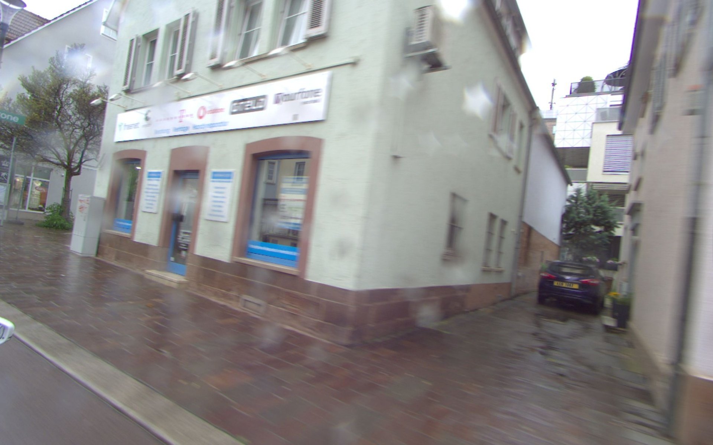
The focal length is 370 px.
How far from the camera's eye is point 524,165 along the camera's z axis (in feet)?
39.4

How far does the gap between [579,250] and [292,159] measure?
64.9ft

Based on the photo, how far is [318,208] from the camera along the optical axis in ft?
17.3

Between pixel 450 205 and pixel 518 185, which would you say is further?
pixel 518 185

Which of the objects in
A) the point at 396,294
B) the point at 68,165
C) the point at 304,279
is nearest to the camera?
the point at 304,279

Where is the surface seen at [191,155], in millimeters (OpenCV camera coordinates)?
(-3319, -1465, 7288)

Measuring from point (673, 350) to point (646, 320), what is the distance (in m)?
2.64

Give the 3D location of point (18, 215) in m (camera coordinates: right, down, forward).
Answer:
(-16.02, -0.78, 17.28)

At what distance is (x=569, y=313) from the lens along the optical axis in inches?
439

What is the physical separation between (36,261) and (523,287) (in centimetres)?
1437

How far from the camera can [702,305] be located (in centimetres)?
323

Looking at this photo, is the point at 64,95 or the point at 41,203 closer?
the point at 64,95

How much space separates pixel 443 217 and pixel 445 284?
51.7 inches

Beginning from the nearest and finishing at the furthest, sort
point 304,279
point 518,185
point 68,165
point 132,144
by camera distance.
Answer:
point 304,279, point 132,144, point 518,185, point 68,165

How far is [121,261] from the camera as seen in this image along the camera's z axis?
28.0ft

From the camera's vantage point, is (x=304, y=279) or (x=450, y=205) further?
(x=450, y=205)

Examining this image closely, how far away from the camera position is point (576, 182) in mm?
25522

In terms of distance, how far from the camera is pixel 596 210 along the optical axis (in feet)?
65.5

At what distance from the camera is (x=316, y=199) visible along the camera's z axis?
530 cm

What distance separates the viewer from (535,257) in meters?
15.2

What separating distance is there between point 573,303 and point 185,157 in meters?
12.1

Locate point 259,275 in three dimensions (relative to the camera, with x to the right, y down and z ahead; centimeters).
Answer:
(-157, 66, 583)

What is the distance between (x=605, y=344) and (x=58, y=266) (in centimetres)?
1114
